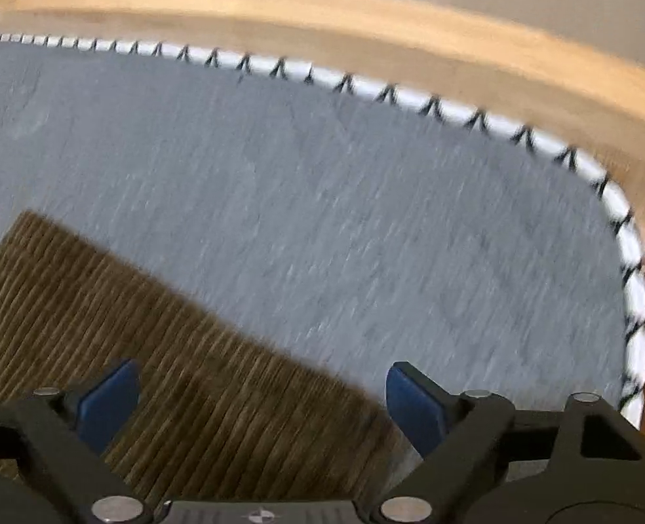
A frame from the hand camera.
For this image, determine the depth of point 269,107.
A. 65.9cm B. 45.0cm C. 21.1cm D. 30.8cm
D

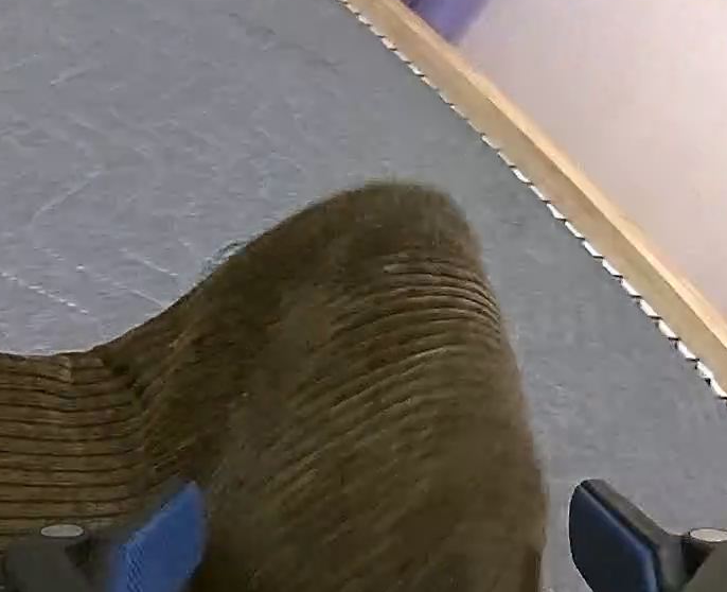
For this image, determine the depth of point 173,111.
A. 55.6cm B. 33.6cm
A

